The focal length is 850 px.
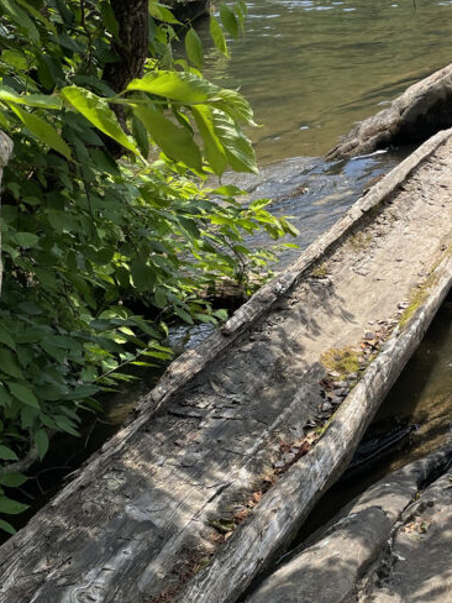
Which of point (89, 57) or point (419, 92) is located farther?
point (419, 92)

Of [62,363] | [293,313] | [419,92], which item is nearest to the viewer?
[62,363]

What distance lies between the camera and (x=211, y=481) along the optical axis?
3.45 metres

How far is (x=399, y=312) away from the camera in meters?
4.87

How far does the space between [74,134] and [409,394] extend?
242 cm

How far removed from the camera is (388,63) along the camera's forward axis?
11.7 meters

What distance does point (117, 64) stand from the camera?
13.6ft

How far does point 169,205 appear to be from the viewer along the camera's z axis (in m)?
4.42

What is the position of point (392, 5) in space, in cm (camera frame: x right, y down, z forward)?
(285, -500, 1482)

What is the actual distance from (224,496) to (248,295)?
2.13 metres

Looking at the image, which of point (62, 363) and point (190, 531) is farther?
point (62, 363)

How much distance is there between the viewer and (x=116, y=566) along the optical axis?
2.98 meters

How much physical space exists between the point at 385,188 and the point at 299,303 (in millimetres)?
1676

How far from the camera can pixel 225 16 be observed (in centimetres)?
299

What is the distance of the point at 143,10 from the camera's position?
13.0ft

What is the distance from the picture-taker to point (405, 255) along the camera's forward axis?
548 centimetres

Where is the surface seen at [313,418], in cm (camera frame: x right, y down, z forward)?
(41, 55, 392)

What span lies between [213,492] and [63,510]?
59 centimetres

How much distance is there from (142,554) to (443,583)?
3.57 ft

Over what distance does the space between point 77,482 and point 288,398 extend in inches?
45.7

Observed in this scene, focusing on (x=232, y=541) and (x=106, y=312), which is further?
(x=106, y=312)

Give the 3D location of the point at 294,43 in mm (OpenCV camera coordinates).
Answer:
(1082, -3932, 13508)

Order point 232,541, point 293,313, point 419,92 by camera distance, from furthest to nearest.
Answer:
point 419,92 > point 293,313 > point 232,541
